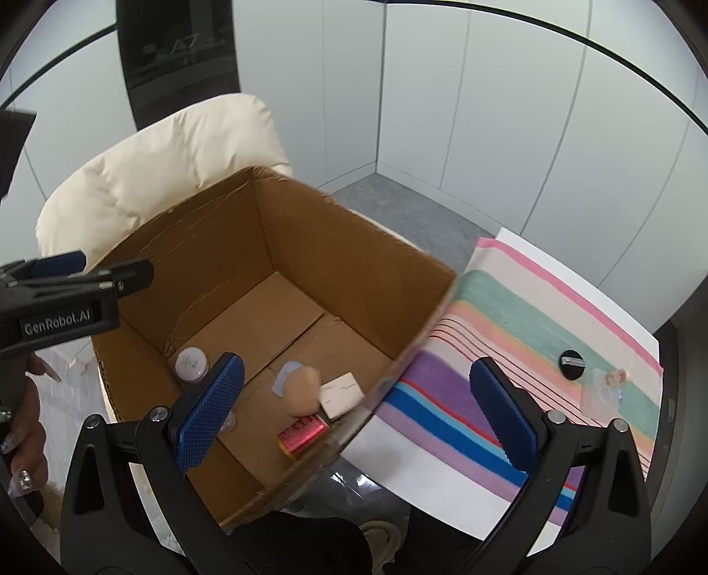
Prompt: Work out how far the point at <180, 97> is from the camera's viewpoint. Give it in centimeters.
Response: 58.6 centimeters or so.

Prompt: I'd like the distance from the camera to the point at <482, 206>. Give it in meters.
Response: Maybe 1.180 meters.

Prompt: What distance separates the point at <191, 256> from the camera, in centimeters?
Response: It's 33.4 centimeters away.

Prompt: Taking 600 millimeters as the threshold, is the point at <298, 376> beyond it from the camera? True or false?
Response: false

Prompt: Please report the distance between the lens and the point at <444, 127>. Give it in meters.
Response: Roughly 1.078 meters.

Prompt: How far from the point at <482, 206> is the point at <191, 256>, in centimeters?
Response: Estimated: 123.3 centimeters.

